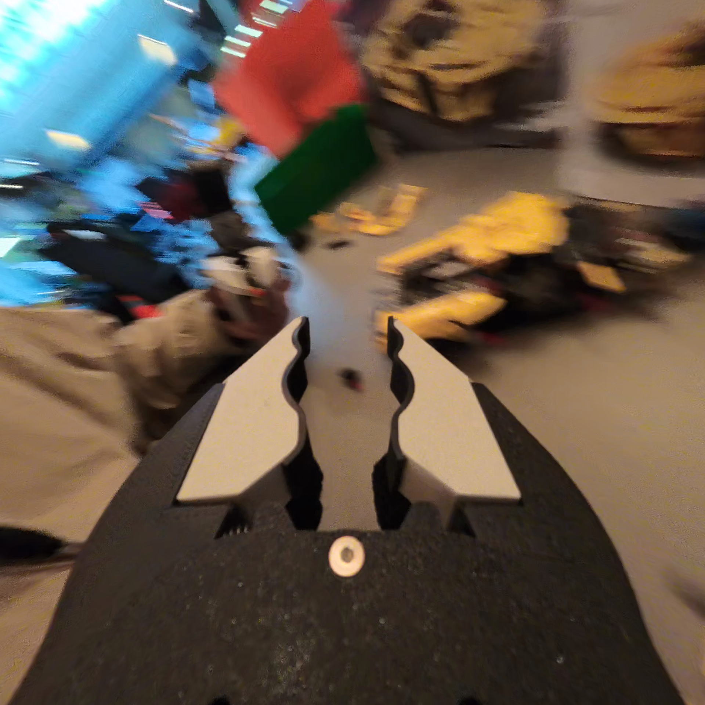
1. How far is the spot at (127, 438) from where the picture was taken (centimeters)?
~37 centimeters
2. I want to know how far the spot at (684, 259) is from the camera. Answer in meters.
~0.20 meters
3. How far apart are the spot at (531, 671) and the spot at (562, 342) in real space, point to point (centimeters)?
~23 centimeters
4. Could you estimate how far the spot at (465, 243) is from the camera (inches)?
~9 inches
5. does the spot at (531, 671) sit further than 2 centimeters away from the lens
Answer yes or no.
yes
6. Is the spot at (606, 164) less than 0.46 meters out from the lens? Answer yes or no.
yes
